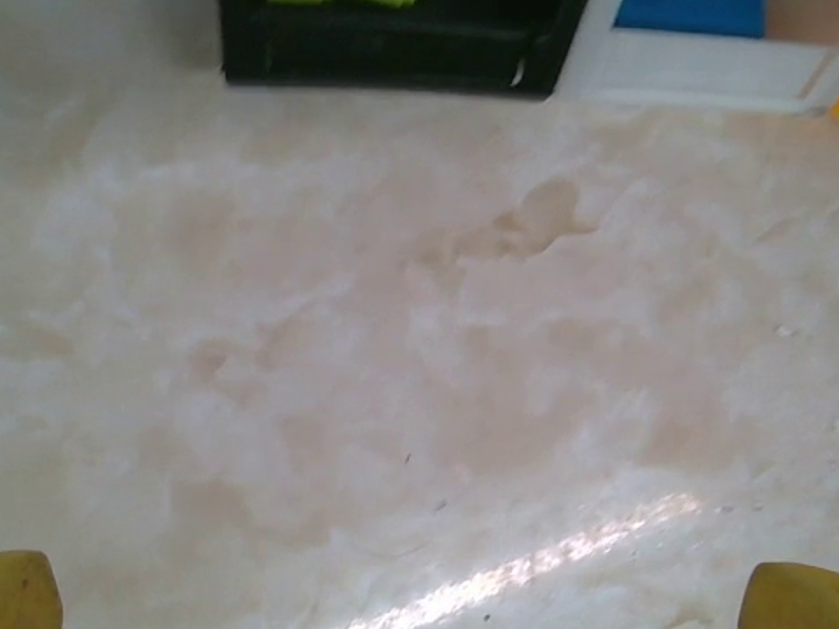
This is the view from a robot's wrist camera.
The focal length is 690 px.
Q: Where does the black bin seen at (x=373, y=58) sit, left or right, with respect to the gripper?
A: Left, as far as I can tell.
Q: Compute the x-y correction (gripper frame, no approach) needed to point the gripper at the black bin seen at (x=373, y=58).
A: It's 1.0 cm to the left and 5.6 cm up in the gripper's frame.
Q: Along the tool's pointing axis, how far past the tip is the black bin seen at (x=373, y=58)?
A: Still 18.7 cm.
